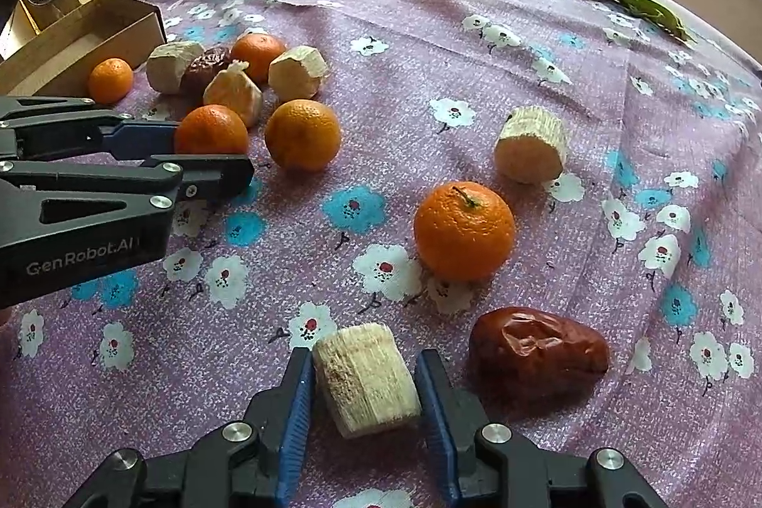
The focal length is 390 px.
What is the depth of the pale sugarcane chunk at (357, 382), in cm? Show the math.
Physical size ≈ 2.4 cm
Edge pixels: (324, 396), (405, 363)
Size in pixels = √((405 - 324)² + (396 - 363)²) = 87 px
Distance from the camera = focal length × physical size / size in pixels = 390 × 2.4 / 87 = 10.8 cm
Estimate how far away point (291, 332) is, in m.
0.136
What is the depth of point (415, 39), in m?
0.225
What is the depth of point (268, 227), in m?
0.157
